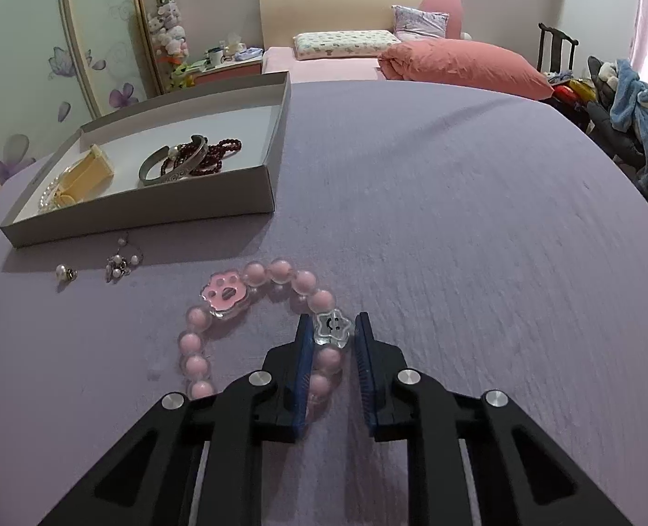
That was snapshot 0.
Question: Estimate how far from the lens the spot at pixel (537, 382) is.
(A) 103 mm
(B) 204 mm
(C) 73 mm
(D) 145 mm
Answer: (A) 103 mm

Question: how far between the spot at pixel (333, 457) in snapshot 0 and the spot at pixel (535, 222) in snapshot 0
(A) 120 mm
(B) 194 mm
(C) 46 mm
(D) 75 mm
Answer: (B) 194 mm

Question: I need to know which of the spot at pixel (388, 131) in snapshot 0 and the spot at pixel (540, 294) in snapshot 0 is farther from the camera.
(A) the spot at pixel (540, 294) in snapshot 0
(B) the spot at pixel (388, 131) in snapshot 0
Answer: (B) the spot at pixel (388, 131) in snapshot 0

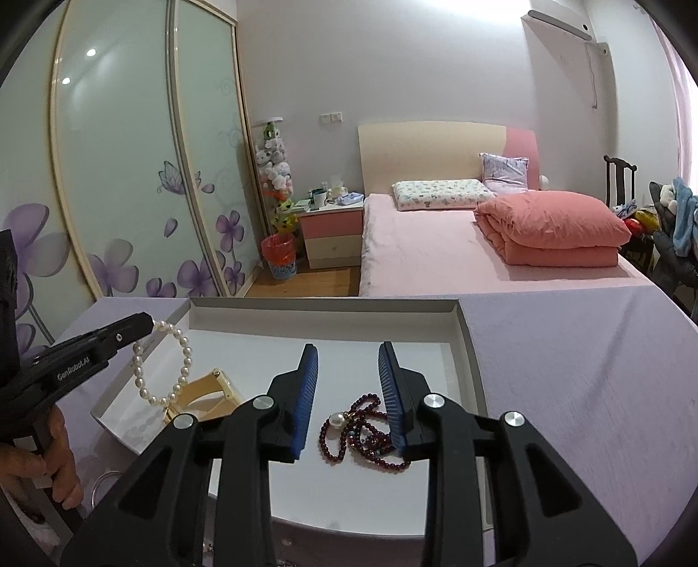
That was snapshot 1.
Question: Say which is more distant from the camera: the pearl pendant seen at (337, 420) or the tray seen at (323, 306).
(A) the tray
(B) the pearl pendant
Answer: (A) the tray

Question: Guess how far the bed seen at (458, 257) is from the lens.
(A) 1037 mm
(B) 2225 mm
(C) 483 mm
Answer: (A) 1037 mm

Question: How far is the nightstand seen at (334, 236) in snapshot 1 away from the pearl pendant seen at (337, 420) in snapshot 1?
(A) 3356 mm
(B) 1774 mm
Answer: (B) 1774 mm

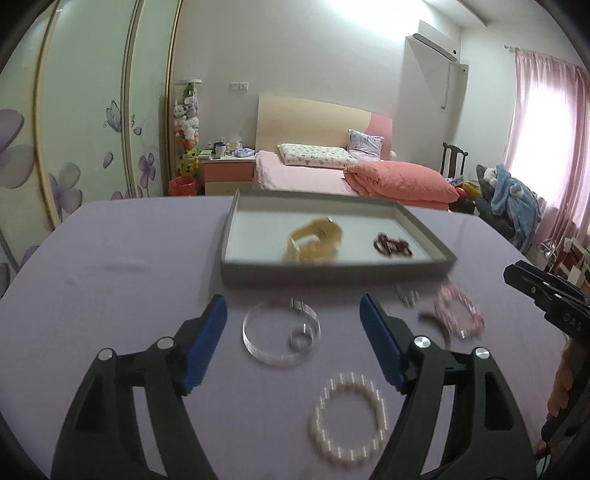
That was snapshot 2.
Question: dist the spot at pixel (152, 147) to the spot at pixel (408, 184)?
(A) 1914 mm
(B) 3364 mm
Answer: (A) 1914 mm

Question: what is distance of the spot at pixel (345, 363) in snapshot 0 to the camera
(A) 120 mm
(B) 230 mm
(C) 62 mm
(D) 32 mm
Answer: (A) 120 mm

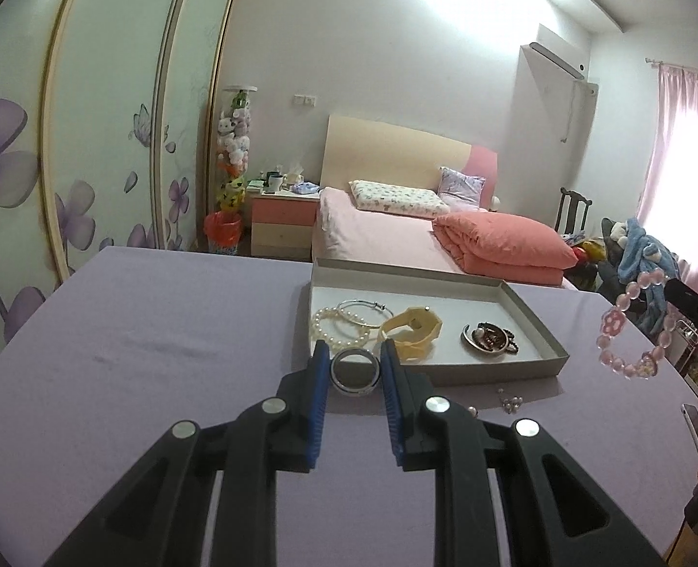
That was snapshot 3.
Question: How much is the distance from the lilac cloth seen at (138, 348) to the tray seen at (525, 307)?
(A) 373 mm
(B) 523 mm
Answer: (B) 523 mm

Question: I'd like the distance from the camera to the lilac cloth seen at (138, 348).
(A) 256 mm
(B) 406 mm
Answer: (A) 256 mm

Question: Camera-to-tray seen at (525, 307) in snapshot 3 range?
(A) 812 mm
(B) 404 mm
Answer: (B) 404 mm

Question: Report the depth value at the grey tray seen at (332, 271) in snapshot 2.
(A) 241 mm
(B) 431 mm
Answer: (A) 241 mm

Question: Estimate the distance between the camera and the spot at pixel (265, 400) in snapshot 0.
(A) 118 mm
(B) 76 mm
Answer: (B) 76 mm

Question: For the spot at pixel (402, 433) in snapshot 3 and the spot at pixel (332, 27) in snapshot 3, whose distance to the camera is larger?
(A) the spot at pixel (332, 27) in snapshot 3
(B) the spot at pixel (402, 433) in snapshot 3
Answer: (A) the spot at pixel (332, 27) in snapshot 3

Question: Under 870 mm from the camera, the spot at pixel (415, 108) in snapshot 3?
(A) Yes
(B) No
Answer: (B) No

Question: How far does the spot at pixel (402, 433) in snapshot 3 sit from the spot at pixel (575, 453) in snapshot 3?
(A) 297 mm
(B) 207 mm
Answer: (A) 297 mm

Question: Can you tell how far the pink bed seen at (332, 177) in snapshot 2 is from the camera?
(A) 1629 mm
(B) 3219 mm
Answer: (A) 1629 mm

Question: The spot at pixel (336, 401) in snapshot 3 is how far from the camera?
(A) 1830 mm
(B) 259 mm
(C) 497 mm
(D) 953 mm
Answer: (B) 259 mm

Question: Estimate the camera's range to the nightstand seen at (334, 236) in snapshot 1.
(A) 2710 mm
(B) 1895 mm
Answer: (B) 1895 mm

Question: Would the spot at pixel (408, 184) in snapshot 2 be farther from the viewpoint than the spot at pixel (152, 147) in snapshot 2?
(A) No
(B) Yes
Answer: (A) No

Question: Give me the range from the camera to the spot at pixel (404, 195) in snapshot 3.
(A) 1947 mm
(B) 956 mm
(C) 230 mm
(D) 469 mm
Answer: (A) 1947 mm

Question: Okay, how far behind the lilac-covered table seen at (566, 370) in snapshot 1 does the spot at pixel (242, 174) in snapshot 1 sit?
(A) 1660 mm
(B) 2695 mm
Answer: (A) 1660 mm

